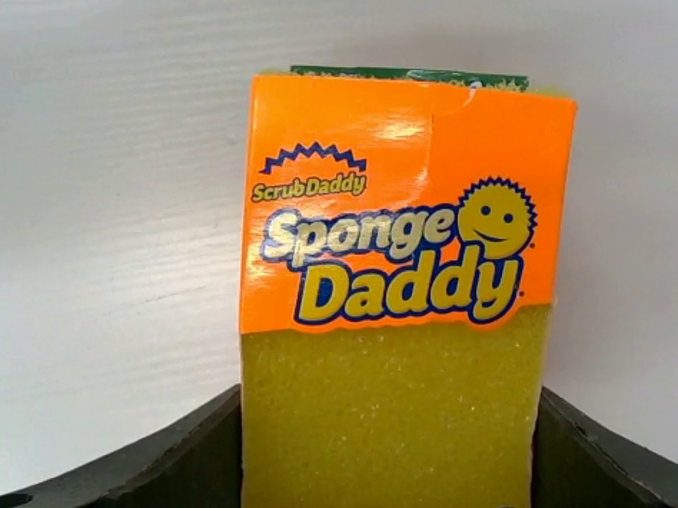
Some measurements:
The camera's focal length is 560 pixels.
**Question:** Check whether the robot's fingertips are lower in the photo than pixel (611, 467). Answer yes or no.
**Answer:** No

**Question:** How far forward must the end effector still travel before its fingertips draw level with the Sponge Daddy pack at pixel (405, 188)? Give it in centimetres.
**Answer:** 1.8

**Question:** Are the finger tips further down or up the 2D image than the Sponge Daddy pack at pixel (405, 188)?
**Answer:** Down

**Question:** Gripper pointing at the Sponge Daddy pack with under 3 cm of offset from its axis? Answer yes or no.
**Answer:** No

